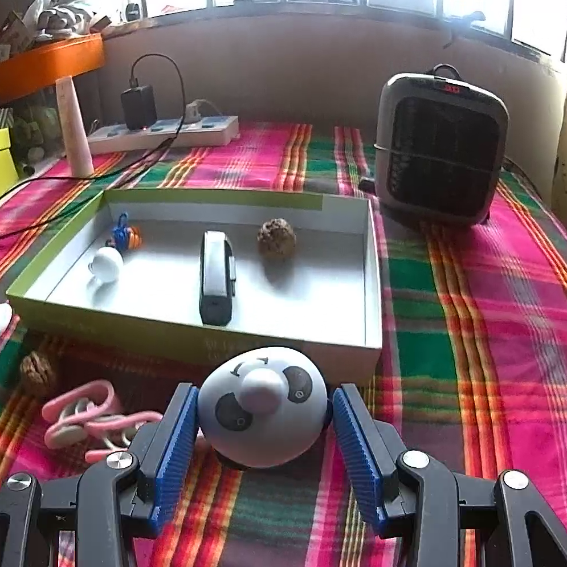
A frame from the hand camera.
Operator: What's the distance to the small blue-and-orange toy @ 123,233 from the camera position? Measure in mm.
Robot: 268
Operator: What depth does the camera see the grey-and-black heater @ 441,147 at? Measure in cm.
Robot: 24.4
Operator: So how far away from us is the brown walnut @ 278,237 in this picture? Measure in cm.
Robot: 24.2
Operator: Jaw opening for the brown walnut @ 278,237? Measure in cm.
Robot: 2.8
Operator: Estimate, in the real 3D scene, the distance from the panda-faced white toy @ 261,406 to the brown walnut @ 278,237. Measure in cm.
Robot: 15.8
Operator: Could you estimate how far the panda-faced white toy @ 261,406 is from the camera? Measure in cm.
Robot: 10.6
